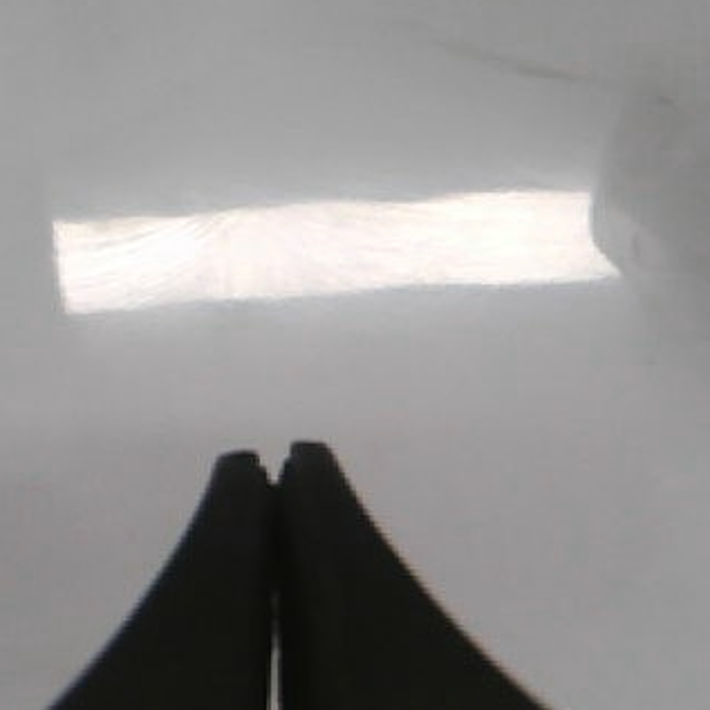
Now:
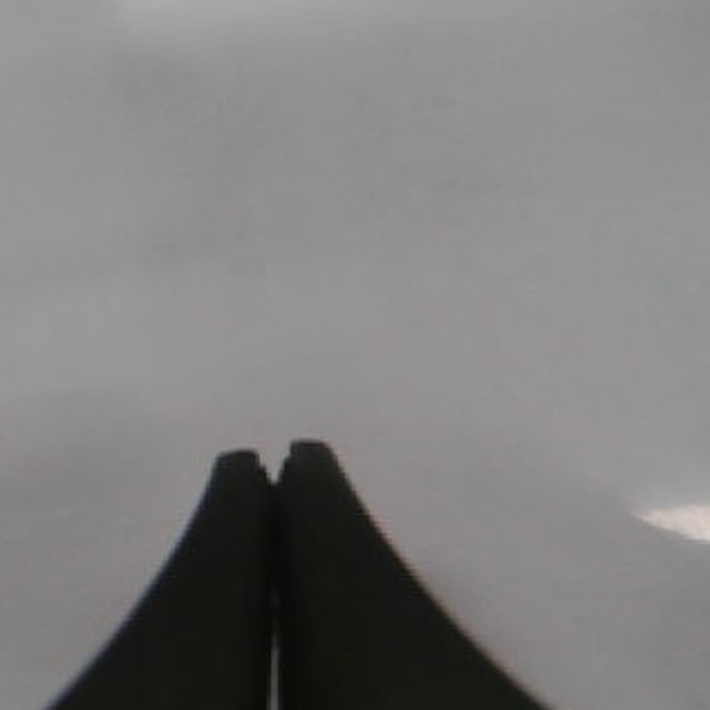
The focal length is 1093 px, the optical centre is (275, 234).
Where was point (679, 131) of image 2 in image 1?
[556, 325]
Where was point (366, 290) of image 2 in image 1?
[273, 421]
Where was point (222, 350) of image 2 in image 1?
[134, 458]
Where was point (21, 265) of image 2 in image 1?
out of view
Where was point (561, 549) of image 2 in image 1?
hidden
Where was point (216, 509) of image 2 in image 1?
on the gripper
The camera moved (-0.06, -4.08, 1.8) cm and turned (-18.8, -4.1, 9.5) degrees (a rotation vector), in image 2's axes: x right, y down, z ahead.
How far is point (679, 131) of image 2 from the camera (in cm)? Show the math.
In image 1: (556, 325)
Lens distortion: small
Corrected for the turn = (556, 325) rotated by (18.8, 4.1, -9.5) degrees = (634, -98)
Disparity in y = -98 - 131 = -229 px
Pixels from centre = -98 - 234 = -332 px
Depth = (focal length * move down - pixels from centre * move ahead) / disparity = (1093 * (-4.08) - (-332) * 1.8) / (-229) = (-4459.44 - (-597.6)) / (-229) = -3861.84 / (-229) = 16.9 cm
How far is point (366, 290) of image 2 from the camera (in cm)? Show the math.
In image 1: (273, 421)
Lens distortion: small
Corrected for the turn = (273, 421) rotated by (18.8, 4.1, -9.5) degrees = (353, 52)
Disparity in y = 52 - 290 = -238 px
Pixels from centre = 52 - 234 = -182 px
Depth = (focal length * move down - pixels from centre * move ahead) / disparity = (1093 * (-4.08) - (-182) * 1.8) / (-238) = (-4459.44 - (-327.6)) / (-238) = -4131.84 / (-238) = 17.4 cm
